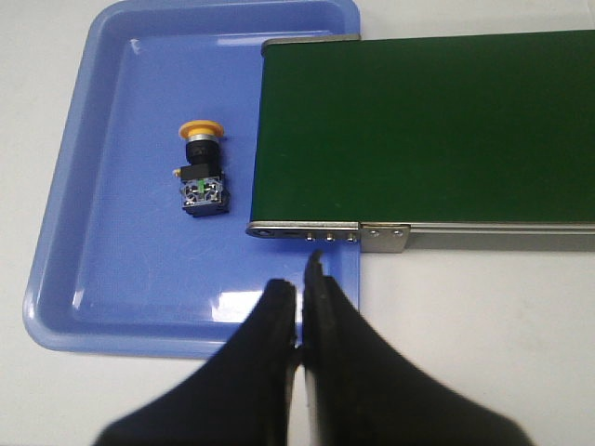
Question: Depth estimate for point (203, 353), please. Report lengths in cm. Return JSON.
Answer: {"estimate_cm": 33.1}

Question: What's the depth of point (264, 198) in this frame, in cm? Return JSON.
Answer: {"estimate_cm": 32.4}

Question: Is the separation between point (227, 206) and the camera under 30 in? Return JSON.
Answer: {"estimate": true}

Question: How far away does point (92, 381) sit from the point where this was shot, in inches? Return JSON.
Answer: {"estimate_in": 14.0}

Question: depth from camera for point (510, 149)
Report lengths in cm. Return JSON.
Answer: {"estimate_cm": 31.3}

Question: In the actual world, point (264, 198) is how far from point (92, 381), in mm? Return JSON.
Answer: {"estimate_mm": 198}

